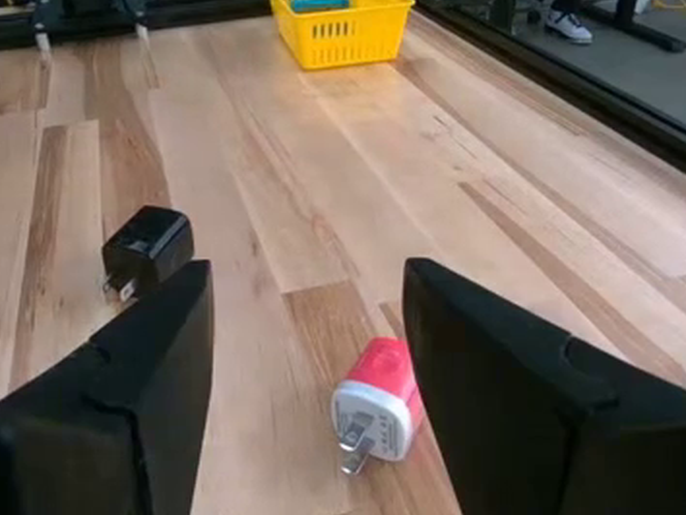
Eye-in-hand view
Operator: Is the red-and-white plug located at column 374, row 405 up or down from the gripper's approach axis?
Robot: down
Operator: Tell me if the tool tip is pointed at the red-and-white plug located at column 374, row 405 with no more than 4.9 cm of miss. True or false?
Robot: False
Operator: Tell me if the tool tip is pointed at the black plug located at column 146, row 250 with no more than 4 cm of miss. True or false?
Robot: False
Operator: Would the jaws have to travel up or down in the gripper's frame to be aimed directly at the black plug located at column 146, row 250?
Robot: down
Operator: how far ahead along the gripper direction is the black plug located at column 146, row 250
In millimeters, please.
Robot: 181
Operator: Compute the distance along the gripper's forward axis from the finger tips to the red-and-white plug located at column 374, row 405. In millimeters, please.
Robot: 82
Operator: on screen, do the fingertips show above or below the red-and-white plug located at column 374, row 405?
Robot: Above
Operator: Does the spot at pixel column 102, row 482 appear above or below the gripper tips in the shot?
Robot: Below
